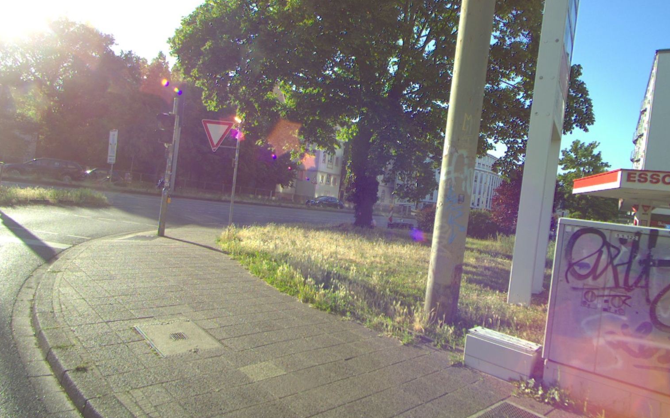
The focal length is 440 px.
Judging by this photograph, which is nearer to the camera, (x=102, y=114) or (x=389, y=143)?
(x=389, y=143)

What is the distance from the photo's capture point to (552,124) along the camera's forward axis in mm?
6074

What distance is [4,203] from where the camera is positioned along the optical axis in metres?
13.9

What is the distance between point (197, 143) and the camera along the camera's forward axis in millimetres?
46855

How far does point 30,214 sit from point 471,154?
500 inches

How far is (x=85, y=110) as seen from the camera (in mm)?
50172

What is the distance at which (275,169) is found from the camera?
178ft

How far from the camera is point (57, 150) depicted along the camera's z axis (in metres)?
46.9

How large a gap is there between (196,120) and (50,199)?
31183 millimetres

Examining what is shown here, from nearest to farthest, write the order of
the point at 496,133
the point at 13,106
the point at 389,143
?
the point at 496,133 → the point at 389,143 → the point at 13,106

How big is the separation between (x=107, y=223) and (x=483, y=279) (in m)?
10.6

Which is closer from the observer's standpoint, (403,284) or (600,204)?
(403,284)

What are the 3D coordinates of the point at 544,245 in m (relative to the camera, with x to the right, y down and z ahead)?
(3.64, 0.62, 7.54)

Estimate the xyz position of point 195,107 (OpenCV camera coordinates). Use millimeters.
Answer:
(-14848, -10479, 46992)

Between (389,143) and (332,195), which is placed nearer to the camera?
(389,143)

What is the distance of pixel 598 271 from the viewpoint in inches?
131

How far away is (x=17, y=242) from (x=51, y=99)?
5886 cm

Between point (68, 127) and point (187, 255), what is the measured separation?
171ft

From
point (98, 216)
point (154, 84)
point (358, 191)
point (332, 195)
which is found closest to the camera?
point (98, 216)

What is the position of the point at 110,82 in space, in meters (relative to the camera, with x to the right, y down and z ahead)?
(-26.21, -14.30, 51.51)

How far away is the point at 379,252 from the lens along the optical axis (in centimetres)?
1046

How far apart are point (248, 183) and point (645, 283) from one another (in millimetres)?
58927

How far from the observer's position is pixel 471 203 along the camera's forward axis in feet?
16.1
